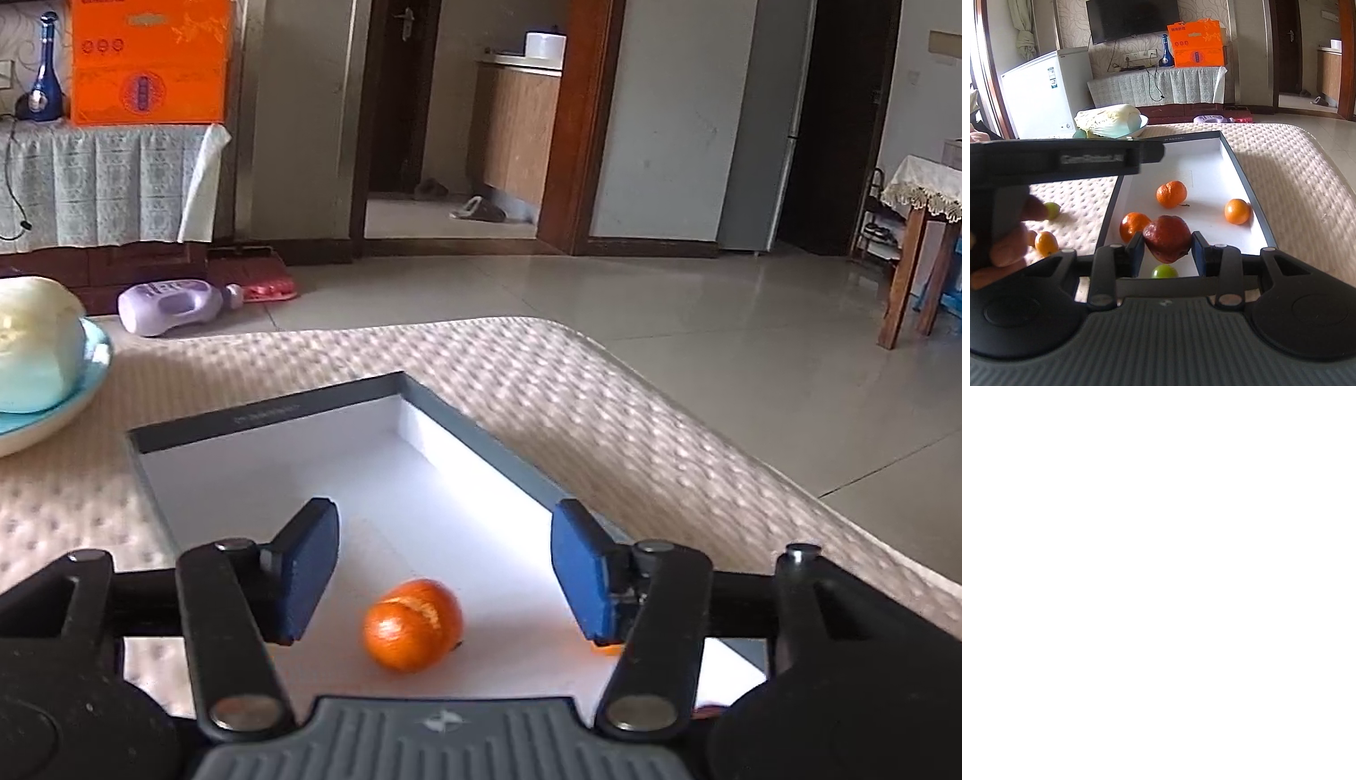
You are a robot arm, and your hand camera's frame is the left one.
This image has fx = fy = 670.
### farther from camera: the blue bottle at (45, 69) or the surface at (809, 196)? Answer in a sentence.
From the camera's viewpoint, the farther of the blue bottle at (45, 69) and the surface at (809, 196) is the surface at (809, 196).

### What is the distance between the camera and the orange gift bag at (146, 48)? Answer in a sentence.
From the viewpoint of this photo, the orange gift bag at (146, 48) is 1300 mm away.

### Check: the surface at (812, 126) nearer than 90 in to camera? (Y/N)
N

